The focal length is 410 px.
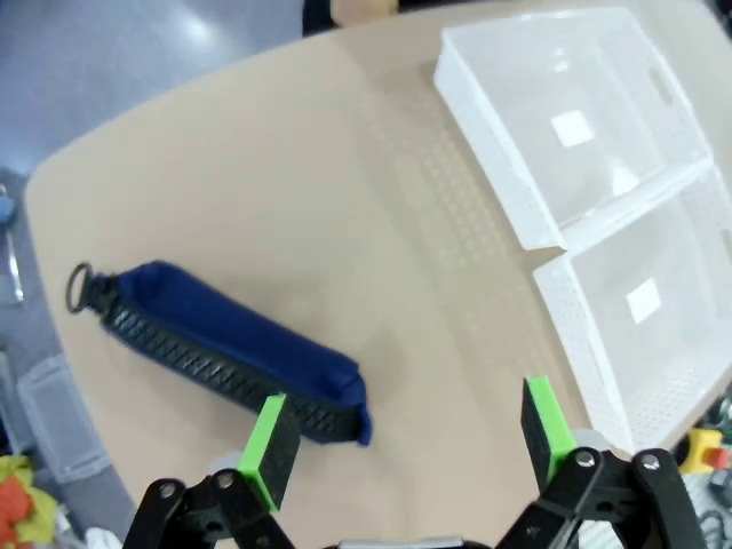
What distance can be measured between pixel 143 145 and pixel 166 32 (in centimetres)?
140.8

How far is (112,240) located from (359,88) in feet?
0.895

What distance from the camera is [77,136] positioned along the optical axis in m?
1.211

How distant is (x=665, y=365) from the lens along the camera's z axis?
0.398 meters

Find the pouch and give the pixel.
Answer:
(229, 348)

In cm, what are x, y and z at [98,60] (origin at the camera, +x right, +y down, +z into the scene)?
(-107.9, -89.0, 124.9)

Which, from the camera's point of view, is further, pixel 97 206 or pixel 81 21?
pixel 81 21

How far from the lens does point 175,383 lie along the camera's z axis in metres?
0.323

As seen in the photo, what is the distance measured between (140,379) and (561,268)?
0.373 meters

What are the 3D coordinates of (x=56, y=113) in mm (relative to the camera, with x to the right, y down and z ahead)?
(-1218, -657, 1204)

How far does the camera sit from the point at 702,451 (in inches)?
19.32

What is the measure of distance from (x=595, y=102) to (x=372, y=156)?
0.290 meters

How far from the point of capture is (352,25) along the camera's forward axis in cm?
40.7

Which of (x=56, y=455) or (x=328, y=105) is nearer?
(x=328, y=105)

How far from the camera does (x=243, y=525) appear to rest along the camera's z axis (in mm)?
82

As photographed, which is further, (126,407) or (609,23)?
(609,23)

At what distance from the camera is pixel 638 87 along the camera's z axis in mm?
402

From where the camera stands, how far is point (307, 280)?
1.144 ft
